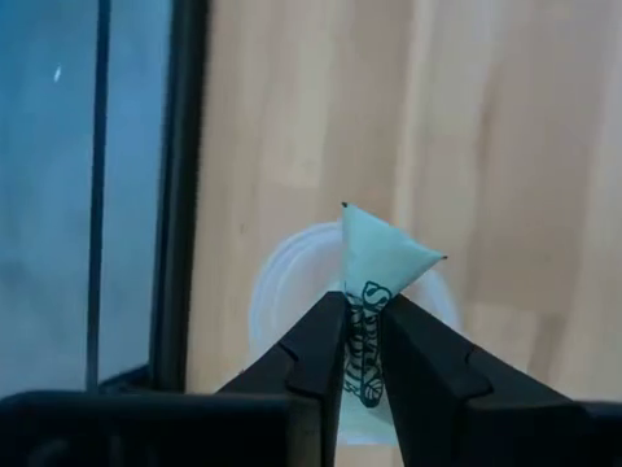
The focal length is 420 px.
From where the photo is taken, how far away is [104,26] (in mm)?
1663

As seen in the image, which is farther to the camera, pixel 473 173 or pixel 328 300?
pixel 473 173

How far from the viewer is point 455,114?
0.749ft

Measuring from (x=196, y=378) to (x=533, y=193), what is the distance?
258 mm

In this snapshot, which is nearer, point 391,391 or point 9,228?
point 391,391

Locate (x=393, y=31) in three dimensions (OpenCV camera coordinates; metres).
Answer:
(0.048, -0.117, 0.244)

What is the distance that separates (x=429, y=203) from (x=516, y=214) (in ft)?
0.147

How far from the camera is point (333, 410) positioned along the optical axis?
2.90 inches

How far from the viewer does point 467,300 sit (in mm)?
227

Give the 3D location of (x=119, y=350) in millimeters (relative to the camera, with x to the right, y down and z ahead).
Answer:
(-766, 470, 1667)

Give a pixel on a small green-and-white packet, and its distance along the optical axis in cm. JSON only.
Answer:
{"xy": [382, 253], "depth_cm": 9.8}

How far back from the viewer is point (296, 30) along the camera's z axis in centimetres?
27.2

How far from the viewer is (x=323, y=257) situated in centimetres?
21.3

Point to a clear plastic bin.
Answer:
(277,278)

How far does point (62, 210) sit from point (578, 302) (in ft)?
6.690

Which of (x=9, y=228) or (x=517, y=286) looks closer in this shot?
(x=517, y=286)

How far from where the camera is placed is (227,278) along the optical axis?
299 mm

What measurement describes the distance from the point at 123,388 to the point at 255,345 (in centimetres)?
15.5

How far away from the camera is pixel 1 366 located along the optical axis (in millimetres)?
2107
